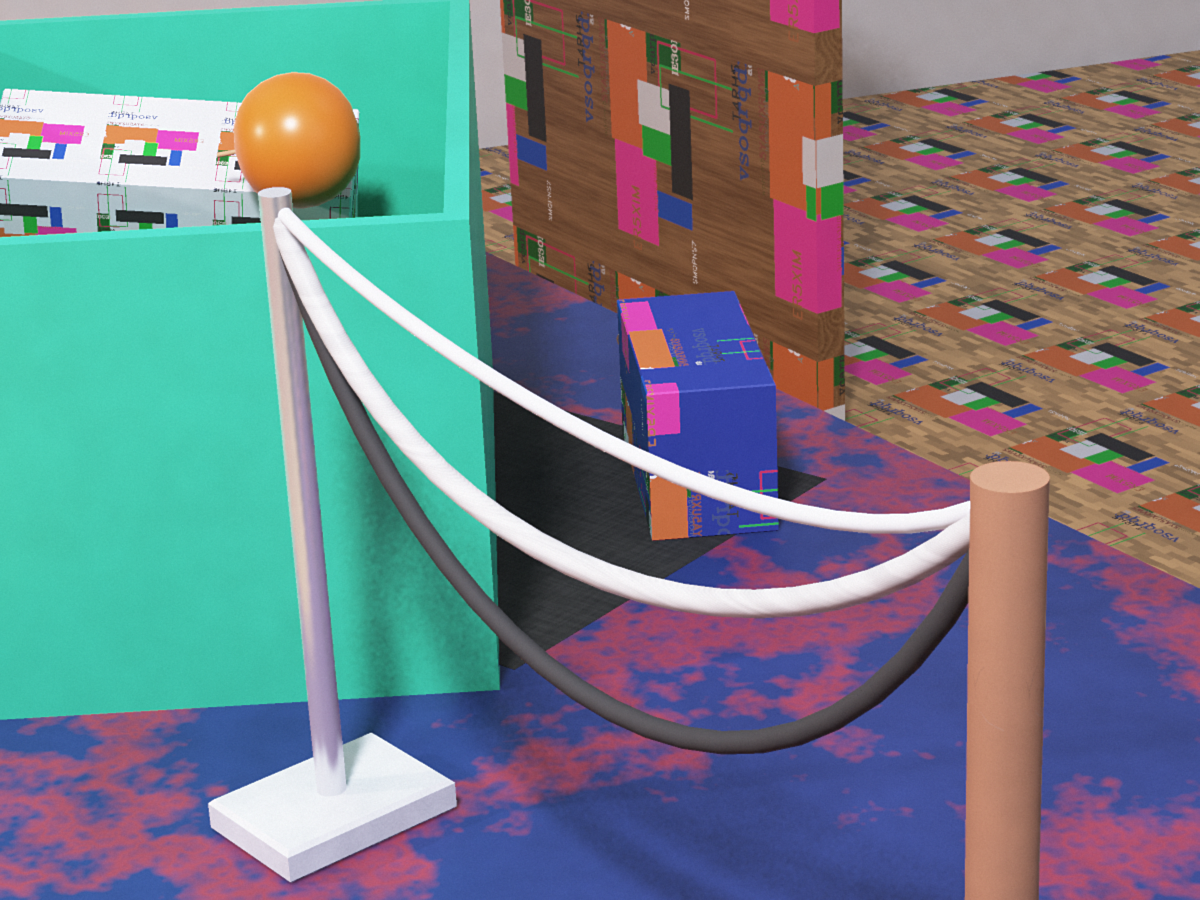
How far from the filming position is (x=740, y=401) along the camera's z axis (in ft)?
4.220

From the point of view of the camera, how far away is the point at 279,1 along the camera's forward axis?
441.8 cm

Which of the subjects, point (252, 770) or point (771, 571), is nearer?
point (252, 770)

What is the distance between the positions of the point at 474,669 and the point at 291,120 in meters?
0.300

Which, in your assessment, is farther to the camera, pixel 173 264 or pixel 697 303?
pixel 697 303

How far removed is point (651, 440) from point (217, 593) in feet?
0.809

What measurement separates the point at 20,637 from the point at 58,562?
0.134 ft

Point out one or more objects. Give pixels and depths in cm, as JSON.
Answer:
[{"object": "box", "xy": [697, 409], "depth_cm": 128.6}]

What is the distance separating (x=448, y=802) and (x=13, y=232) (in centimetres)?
45.3

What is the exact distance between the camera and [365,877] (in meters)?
1.037

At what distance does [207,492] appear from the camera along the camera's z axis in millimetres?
1132

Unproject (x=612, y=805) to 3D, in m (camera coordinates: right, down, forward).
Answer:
(0.005, 0.146, 1.079)

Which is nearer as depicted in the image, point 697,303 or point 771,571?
point 771,571

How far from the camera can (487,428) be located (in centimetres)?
124.6

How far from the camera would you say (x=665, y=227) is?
3.518 metres

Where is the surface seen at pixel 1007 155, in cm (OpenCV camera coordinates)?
(68.8, -49.8, 445.5)

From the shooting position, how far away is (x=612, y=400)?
4.877 ft

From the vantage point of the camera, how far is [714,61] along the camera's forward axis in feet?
10.910
